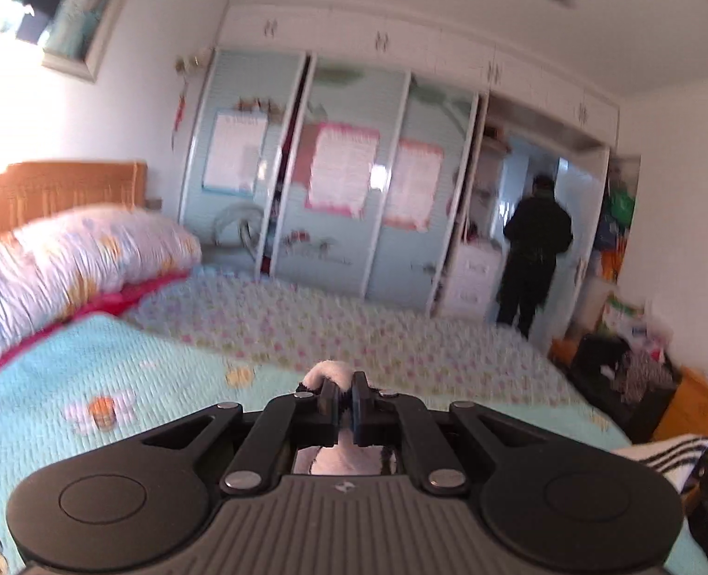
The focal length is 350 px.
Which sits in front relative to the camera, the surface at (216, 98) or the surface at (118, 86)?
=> The surface at (118, 86)
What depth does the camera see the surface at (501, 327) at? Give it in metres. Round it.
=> Approx. 1.6 m
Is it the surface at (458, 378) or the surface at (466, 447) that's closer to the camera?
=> The surface at (466, 447)
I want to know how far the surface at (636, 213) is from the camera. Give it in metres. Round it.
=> Approx. 1.9 m
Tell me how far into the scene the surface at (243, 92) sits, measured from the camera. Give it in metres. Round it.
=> Approx. 2.1 m
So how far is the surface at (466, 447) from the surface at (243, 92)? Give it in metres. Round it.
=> Approx. 2.6 m
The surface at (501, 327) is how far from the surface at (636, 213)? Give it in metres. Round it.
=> Approx. 1.6 m
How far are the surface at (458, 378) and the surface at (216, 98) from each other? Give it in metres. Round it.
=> Approx. 2.4 m
